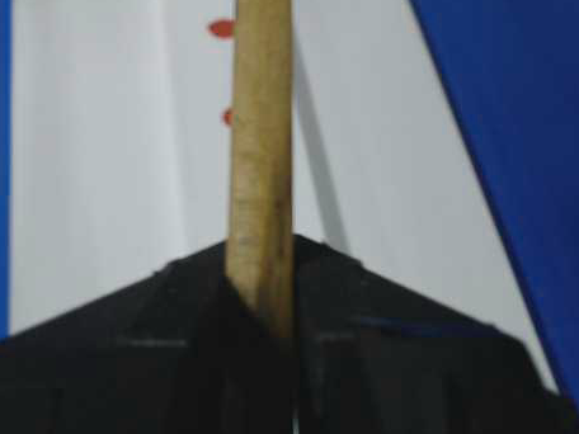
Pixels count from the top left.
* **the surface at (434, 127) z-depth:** 44.4 centimeters
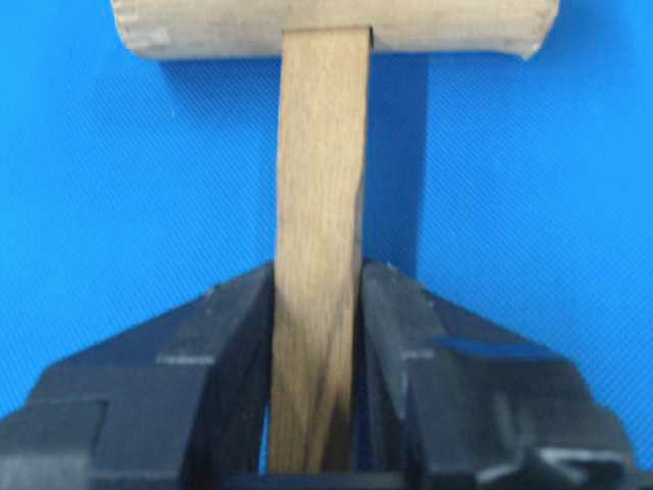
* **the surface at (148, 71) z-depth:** 17.5 centimeters
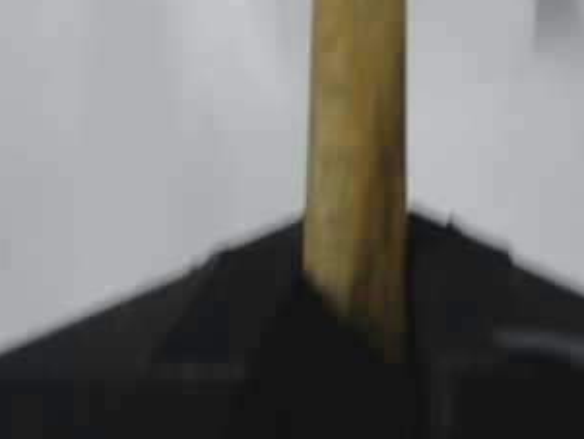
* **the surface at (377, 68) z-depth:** 12.8 centimeters
